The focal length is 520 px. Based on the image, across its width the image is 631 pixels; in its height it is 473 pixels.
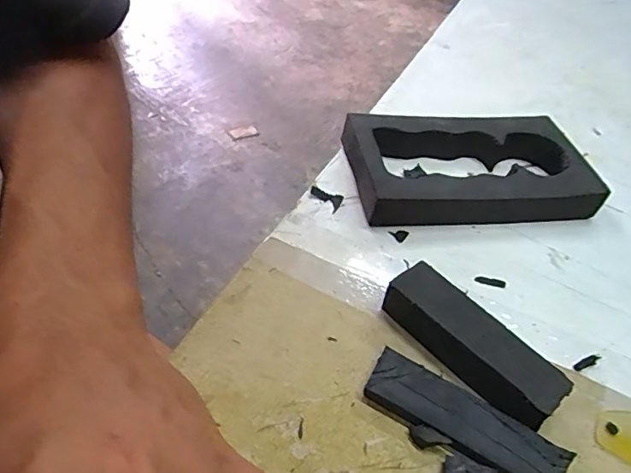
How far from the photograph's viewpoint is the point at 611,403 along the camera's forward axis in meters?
0.229

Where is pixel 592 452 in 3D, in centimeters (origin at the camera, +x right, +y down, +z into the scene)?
(11.3, 8.9, 21.3)

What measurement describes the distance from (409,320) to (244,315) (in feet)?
0.249

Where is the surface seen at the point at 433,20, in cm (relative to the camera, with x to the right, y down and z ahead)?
(49.1, -90.1, 216.7)

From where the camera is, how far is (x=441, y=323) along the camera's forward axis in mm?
222

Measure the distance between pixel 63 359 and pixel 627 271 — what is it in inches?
11.13

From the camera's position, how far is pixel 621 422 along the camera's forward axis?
220 millimetres

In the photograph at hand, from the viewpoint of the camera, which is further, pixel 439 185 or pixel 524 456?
pixel 439 185

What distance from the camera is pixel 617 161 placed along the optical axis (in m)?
0.358

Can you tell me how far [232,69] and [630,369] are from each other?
69.31 inches

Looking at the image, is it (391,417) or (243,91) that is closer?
(391,417)

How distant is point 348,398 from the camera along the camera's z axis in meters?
0.218

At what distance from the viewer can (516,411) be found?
208 mm

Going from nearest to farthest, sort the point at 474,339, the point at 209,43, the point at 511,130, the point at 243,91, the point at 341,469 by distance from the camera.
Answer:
the point at 341,469 → the point at 474,339 → the point at 511,130 → the point at 243,91 → the point at 209,43

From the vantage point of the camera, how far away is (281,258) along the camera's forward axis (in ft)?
0.876

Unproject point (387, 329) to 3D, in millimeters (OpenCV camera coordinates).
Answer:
(34, 44, 244)

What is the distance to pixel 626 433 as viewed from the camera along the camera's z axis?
0.218 m

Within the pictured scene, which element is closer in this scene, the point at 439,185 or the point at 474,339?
the point at 474,339

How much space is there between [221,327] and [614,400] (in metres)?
0.178

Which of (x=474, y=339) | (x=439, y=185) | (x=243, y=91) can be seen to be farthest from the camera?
(x=243, y=91)

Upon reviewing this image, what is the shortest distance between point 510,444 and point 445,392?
30 mm

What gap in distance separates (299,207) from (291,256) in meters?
0.039

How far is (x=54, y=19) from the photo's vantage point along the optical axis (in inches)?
10.26
